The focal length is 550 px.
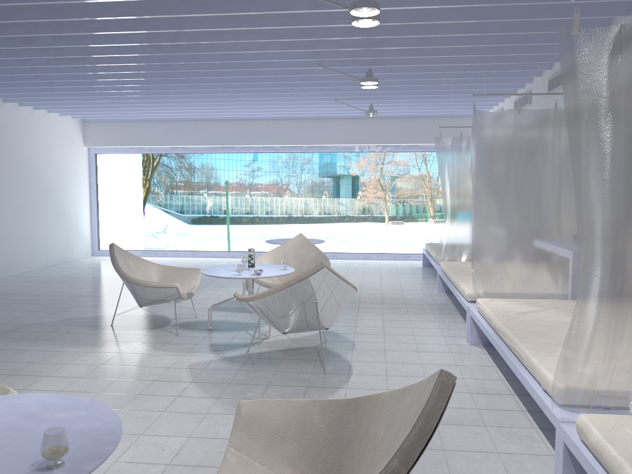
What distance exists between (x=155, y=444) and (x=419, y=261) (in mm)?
7217

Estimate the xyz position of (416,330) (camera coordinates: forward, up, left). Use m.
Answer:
(4.82, -0.82, -0.89)

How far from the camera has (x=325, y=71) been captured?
5826 mm

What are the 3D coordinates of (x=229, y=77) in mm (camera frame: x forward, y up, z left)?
(6289, 1833, 989)

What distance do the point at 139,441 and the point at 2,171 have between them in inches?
254

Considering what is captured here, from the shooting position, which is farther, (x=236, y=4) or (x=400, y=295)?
(x=400, y=295)

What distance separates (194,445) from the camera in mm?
2649

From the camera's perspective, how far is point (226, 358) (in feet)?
13.2

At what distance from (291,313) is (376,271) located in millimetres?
4587

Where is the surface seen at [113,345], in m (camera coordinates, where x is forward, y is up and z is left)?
(4.36, -0.86, 1.61)

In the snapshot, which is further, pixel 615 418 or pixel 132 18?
pixel 132 18

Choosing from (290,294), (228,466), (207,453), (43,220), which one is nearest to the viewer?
(228,466)

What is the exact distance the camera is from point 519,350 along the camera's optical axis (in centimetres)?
295

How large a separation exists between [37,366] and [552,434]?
10.9 ft

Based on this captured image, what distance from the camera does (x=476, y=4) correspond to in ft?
11.9

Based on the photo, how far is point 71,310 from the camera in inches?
220

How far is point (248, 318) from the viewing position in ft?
17.3

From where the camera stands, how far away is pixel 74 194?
9.55 meters

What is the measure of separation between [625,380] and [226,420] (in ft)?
6.29

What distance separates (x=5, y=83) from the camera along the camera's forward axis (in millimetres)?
6588

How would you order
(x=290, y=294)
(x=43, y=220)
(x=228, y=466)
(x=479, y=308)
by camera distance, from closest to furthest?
(x=228, y=466)
(x=290, y=294)
(x=479, y=308)
(x=43, y=220)

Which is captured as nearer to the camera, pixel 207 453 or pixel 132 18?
pixel 207 453

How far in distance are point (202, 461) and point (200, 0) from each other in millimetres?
2994
